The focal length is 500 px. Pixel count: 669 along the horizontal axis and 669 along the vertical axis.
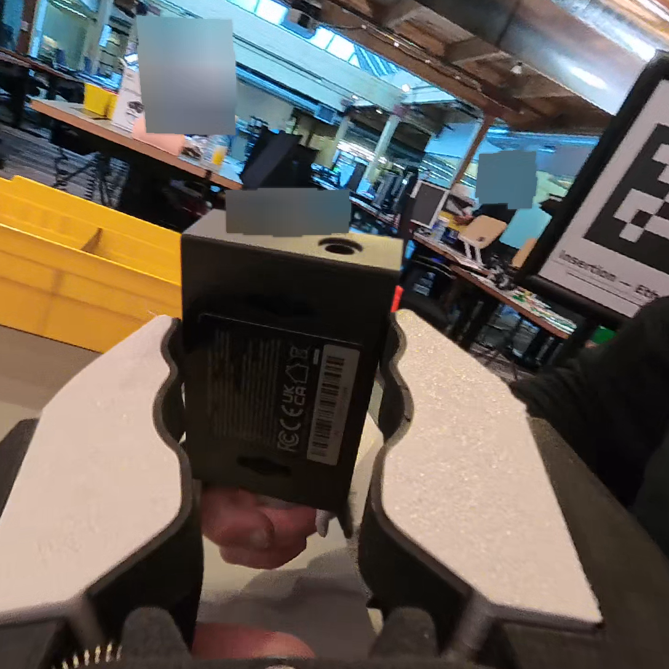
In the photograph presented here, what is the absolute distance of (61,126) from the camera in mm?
1761

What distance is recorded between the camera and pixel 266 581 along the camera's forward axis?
0.321m

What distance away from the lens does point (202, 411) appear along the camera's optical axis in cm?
13.8

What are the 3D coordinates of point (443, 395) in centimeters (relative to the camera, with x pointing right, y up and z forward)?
(2.0, -1.2, 9.8)

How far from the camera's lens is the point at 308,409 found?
134 millimetres

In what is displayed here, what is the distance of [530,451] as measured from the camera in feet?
0.283

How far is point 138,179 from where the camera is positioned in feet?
5.896

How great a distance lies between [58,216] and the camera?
0.597 meters

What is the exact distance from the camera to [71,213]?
0.601m

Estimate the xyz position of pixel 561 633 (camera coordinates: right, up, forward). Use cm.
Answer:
(2.6, -3.6, 6.0)

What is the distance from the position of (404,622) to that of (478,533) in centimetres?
1.8

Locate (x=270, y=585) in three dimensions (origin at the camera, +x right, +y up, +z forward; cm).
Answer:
(-4.5, -16.8, 31.9)

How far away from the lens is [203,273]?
11.9 cm
